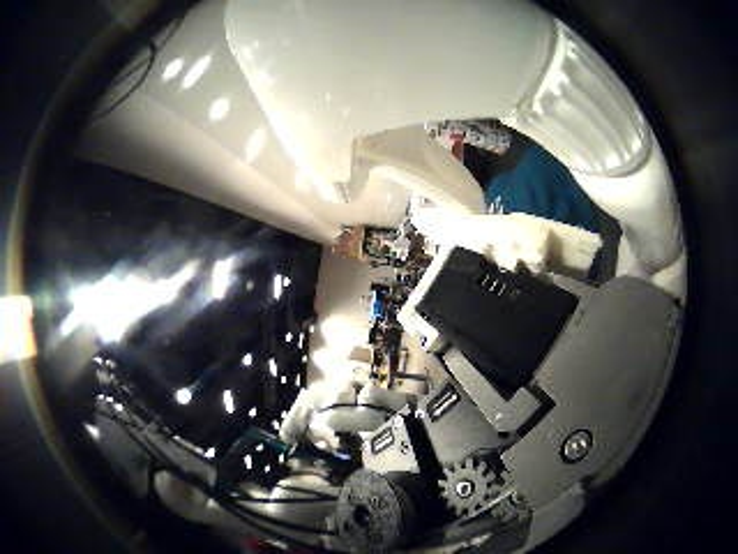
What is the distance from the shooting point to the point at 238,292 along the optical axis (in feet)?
10.176

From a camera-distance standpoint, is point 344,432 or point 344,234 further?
point 344,234

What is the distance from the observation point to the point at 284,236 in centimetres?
436.5

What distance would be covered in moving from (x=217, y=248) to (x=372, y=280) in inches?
169.52

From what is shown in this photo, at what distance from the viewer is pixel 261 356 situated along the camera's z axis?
3.758 m

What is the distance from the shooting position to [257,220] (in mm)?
3395

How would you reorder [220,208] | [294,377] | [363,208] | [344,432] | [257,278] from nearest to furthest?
[344,432] → [363,208] → [220,208] → [257,278] → [294,377]

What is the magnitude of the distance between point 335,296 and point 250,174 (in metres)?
4.791

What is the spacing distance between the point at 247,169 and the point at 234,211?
2027mm

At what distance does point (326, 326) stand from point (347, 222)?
425.7 centimetres

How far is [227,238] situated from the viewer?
272.7 centimetres

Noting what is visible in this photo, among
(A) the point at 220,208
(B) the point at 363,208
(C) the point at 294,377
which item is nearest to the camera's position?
(B) the point at 363,208

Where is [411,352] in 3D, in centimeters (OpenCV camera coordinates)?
(104.4, 185.9, 386.6)

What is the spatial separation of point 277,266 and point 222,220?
188.7 centimetres

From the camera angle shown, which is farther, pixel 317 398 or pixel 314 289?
pixel 314 289

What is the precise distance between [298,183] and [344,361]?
5.514 metres

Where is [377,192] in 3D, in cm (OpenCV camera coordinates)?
(8.3, -72.6, 146.8)

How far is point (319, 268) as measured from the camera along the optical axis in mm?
6193

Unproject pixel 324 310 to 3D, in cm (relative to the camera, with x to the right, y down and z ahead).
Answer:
(-152.4, 127.5, 590.0)

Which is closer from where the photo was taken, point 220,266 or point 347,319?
point 220,266

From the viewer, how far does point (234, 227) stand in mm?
2845

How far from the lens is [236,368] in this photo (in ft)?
9.713

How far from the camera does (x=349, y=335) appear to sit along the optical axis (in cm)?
555.3
